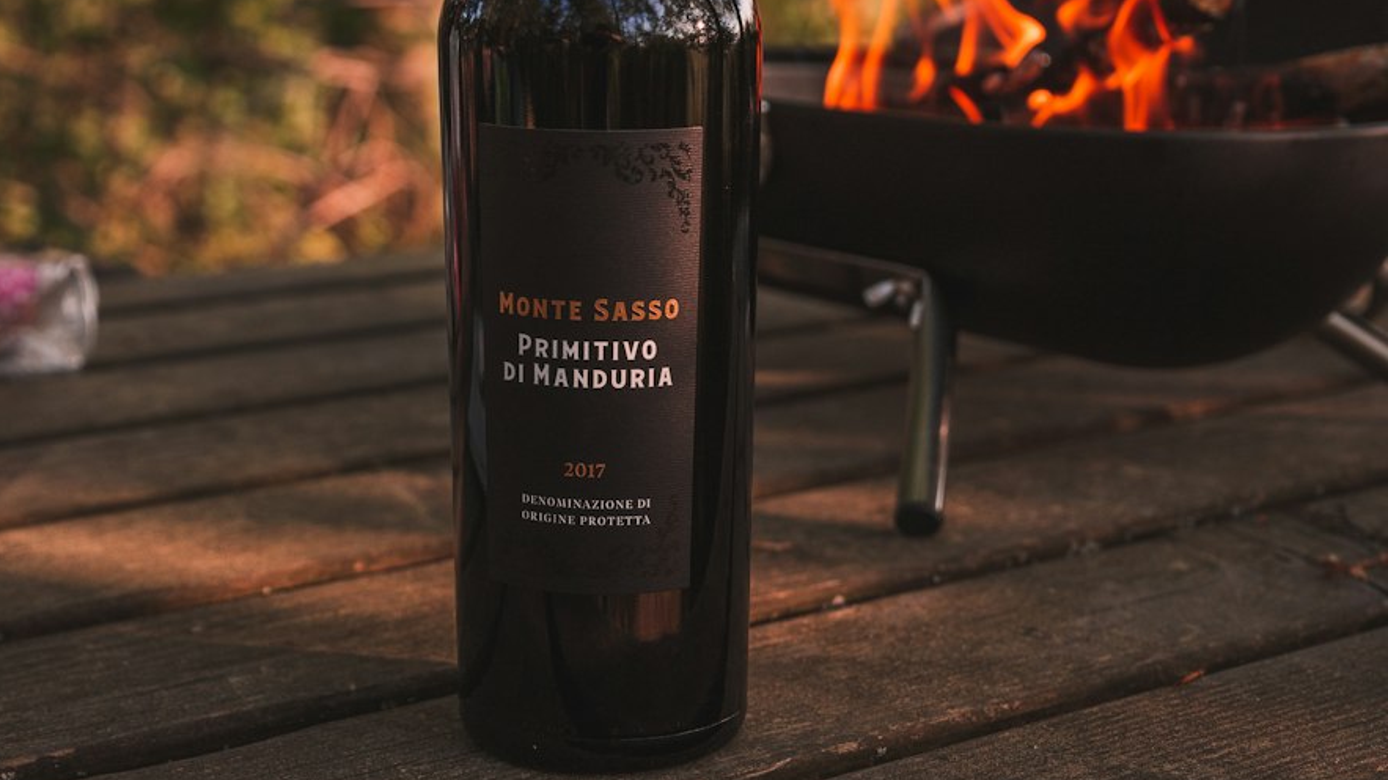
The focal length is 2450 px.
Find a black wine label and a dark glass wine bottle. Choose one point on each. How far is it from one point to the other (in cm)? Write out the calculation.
Black wine label: pixel (588, 356), depth: about 62.1 cm
Dark glass wine bottle: pixel (599, 249), depth: about 61.7 cm
Gap in the image plane: about 2.7 cm
Depth gap = 62.1 - 61.7 = 0.4 cm
Straight-line distance = sqrt(gap in the image plane^2 + depth gap^2) = sqrt(2.7^2 + 0.4^2) = 2.7 cm
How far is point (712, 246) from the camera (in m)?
0.631
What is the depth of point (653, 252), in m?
0.619
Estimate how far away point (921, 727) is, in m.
0.667
